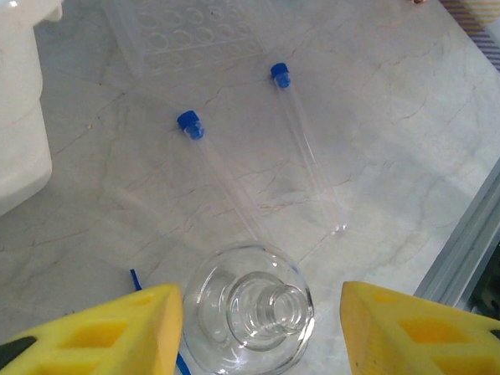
Give the two-axis move, ignoring depth, that centers the gripper on the flask at (250,312).

Left: 0.5 cm / down: 10.4 cm.

I need to line up with the white bin at (20,124). How far sideways?

Left: 9.3 cm.

Please say if the tweezers at (135,280) is on the left or right of the tool.

Left.

